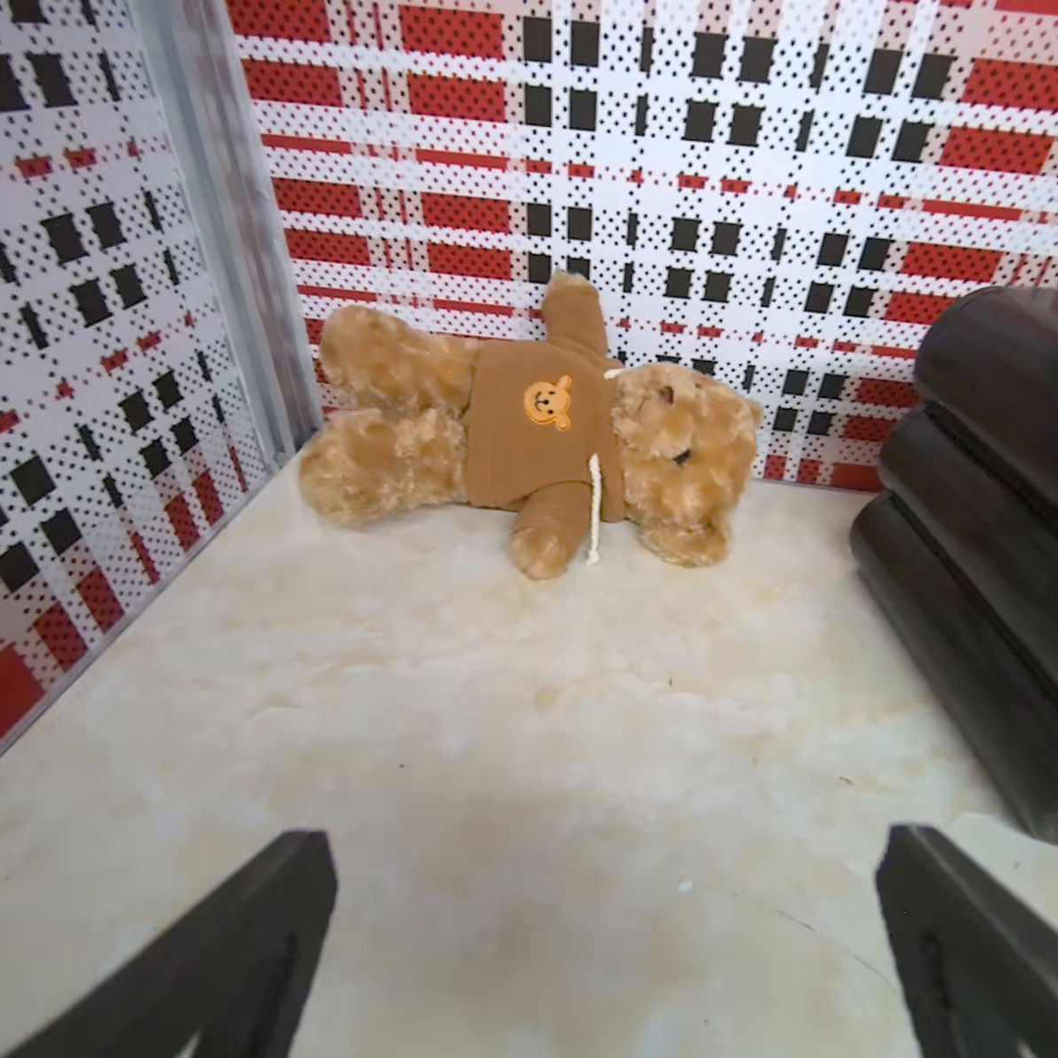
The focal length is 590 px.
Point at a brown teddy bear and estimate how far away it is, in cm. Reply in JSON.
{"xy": [526, 428], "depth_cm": 39.4}
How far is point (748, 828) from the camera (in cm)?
26.9
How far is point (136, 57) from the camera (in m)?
0.366
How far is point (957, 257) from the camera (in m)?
0.435
